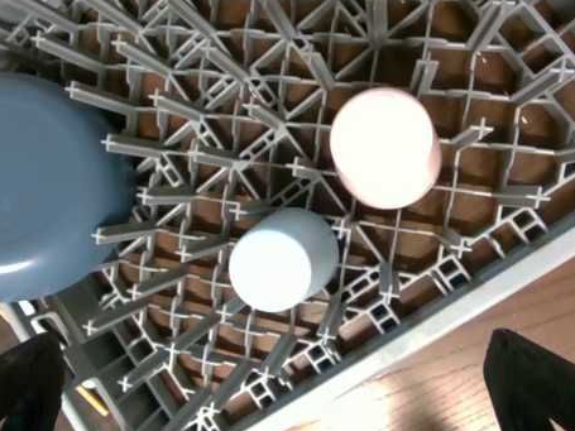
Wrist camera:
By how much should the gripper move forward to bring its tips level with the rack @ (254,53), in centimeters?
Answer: 32.0
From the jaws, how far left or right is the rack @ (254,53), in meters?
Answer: left 0.022
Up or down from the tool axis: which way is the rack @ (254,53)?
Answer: up
